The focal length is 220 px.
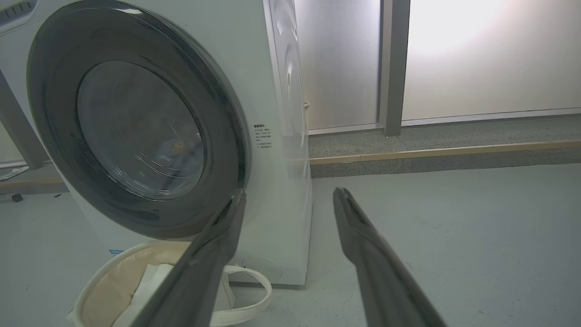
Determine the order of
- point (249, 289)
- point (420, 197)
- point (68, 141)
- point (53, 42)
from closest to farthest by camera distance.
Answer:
point (53, 42)
point (68, 141)
point (249, 289)
point (420, 197)

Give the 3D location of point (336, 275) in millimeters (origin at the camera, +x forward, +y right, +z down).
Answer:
(647, 137, 333)

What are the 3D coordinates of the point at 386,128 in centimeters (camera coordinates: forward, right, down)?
(124.0, 54.5, -18.9)

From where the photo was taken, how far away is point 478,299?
524mm

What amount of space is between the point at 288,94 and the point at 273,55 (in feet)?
0.389

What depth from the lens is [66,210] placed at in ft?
4.045

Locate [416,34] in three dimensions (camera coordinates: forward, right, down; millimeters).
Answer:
(1072, 625, -628)

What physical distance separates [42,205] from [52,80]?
4.915 feet

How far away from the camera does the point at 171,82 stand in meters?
0.390

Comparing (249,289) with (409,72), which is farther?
(409,72)

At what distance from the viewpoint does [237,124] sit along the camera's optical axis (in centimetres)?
38.5

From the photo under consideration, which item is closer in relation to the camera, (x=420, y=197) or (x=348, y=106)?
(x=420, y=197)

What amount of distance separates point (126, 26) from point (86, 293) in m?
0.528

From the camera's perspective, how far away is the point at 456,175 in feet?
3.397

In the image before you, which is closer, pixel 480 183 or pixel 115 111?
pixel 115 111

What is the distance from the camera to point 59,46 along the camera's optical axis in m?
0.371

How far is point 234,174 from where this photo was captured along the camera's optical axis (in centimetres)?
42.2

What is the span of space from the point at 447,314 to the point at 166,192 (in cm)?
73.3

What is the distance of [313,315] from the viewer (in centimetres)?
54.9

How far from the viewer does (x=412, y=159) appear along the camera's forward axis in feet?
3.514

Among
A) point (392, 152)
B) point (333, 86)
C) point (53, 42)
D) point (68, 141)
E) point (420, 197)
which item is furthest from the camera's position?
point (333, 86)

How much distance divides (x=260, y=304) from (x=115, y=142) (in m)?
0.503

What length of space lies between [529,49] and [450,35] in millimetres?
411
